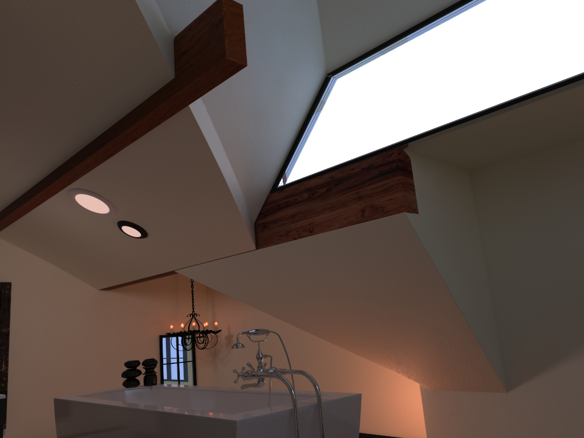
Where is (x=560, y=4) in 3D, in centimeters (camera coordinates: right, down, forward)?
(117, -102, 221)

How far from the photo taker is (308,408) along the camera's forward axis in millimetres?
2347

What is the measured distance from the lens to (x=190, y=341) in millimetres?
5594

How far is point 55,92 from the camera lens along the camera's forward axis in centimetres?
253

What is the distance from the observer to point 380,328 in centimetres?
322

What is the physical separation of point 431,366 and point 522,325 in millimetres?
606

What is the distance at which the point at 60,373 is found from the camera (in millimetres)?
4878

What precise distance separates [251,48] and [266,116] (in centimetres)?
44

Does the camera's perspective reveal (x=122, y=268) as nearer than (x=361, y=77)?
No

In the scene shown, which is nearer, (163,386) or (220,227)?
(220,227)

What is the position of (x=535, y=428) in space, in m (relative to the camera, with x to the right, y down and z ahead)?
(1.37, 1.06, 2.84)

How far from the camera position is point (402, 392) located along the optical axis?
161 inches

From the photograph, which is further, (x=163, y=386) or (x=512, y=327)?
(x=163, y=386)

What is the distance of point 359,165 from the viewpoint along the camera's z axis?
2869 millimetres

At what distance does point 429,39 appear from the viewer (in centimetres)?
268

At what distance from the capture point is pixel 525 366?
289 centimetres

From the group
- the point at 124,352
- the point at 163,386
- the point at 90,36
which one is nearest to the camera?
the point at 90,36

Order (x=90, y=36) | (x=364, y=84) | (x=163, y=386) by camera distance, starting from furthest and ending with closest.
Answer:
(x=163, y=386), (x=364, y=84), (x=90, y=36)

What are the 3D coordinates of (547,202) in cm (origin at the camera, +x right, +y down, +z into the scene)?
(145, -21, 286)

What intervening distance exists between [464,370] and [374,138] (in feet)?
4.88

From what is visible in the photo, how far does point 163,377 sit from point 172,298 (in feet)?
2.89

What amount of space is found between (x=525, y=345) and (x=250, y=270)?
1.84 metres

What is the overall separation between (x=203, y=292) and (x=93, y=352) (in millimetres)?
1477
